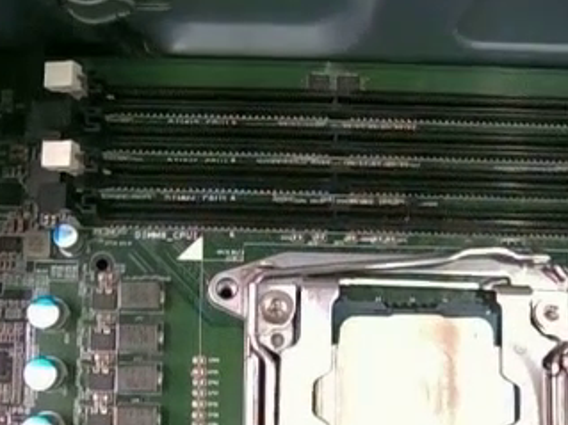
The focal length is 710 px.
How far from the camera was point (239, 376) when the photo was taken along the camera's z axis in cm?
17.4

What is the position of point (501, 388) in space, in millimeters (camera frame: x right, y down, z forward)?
(53, 43, 173)

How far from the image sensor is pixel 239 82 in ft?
0.631

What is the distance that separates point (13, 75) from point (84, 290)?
0.201ft

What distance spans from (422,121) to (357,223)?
0.033 meters

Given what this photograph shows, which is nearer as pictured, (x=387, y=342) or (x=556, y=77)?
(x=387, y=342)

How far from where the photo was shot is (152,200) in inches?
7.14

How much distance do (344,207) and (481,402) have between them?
0.059m

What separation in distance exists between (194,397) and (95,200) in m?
0.055

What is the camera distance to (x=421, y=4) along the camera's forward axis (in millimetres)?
175

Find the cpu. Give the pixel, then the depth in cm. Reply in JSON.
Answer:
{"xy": [419, 406], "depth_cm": 16.9}

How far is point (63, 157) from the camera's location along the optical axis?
165mm

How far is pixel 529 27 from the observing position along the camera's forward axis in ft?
0.608

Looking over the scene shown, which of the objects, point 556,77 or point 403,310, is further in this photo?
point 556,77

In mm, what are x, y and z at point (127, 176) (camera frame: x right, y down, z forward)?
(-40, -9, 181)

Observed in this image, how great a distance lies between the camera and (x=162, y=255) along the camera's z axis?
181 mm

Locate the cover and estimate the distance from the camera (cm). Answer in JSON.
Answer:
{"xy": [280, 409], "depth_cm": 16.9}

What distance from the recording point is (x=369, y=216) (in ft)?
0.610
